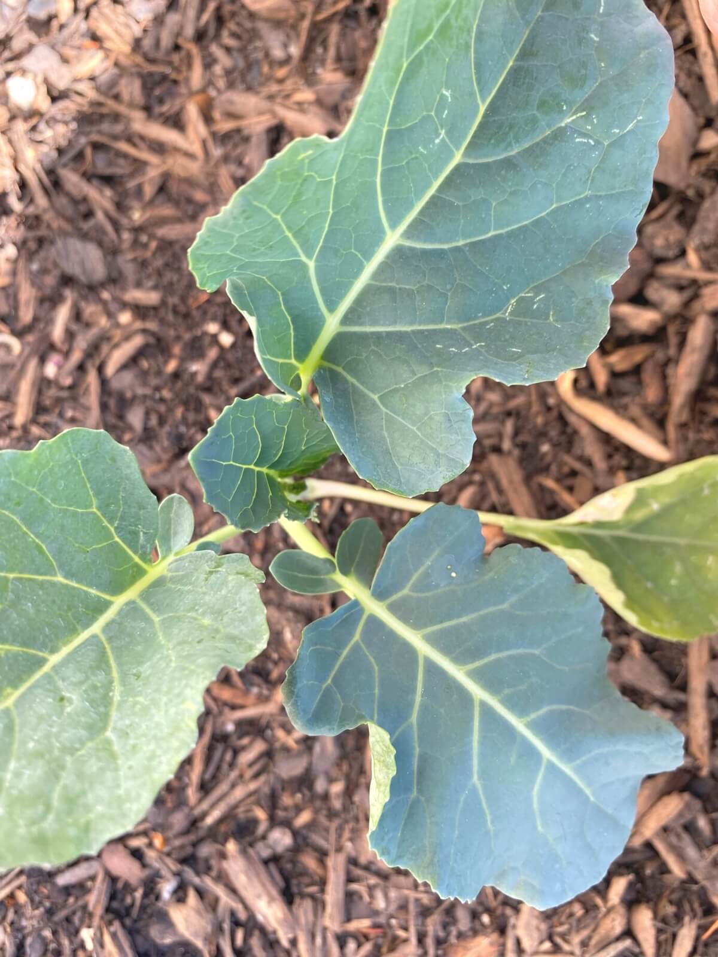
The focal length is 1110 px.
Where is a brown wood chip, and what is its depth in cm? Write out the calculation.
Pixel: (699, 703)
Endpoints: (698, 639), (702, 775)
Size in the image = √((702 - 698)² + (775 - 639)²) = 136 px
Physical size ≈ 4.4 cm
Distance = focal length · physical size / size in the image = 1110 · 4.4 / 136 = 35.9 cm
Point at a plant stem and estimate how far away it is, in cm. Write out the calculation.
Pixel: (384, 500)
Endpoints: (307, 486), (514, 521)
Size in the image = √((514 - 307)² + (521 - 486)²) = 210 px
Physical size ≈ 6.8 cm
Distance = focal length · physical size / size in the image = 1110 · 6.8 / 210 = 35.9 cm
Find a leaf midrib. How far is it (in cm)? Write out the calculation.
Pixel: (454, 673)
Endpoints: (335, 573), (598, 801)
Size in the image = √((598 - 335)² + (801 - 573)²) = 348 px
Physical size ≈ 9.4 cm
Distance = focal length · physical size / size in the image = 1110 · 9.4 / 348 = 30.0 cm
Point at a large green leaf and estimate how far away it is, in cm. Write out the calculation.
Pixel: (483, 714)
Endpoints: (383, 559), (590, 883)
Size in the image = √((590 - 383)² + (883 - 559)²) = 384 px
Physical size ≈ 10.2 cm
Distance = focal length · physical size / size in the image = 1110 · 10.2 / 384 = 29.5 cm
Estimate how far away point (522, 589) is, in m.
0.29
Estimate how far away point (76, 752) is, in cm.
25.8
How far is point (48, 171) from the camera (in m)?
0.40
